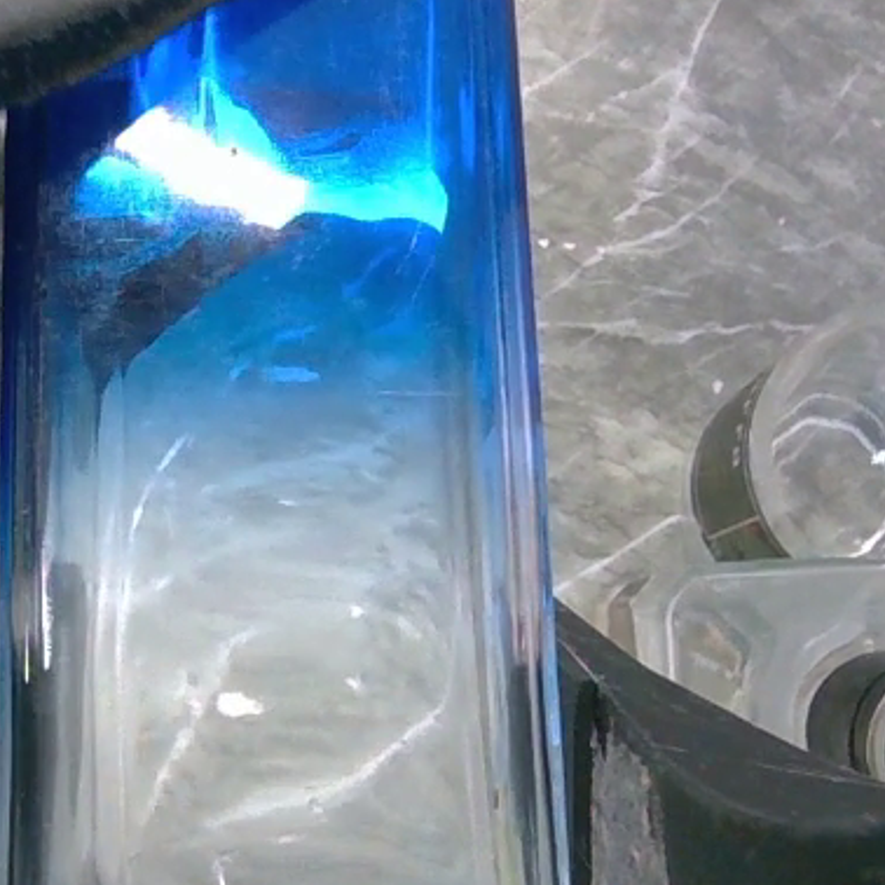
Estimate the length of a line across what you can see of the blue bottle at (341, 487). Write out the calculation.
True size: about 5.9 cm
Edge pixels: (3, 502), (541, 479)
Size in pixels = sqrt((541 - 3)^2 + (502 - 479)^2) = 538 px
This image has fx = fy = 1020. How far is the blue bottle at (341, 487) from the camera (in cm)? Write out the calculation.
Depth = focal length * true size / size in pixels = 1020 * 5.9 / 538 = 11.2 cm
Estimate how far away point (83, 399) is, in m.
0.110
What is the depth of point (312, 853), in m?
0.105
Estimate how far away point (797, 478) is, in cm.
28.6
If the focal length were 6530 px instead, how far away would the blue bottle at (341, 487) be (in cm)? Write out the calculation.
Depth = focal length * true size / size in pixels = 6530 * 5.9 / 538 = 71.6 cm
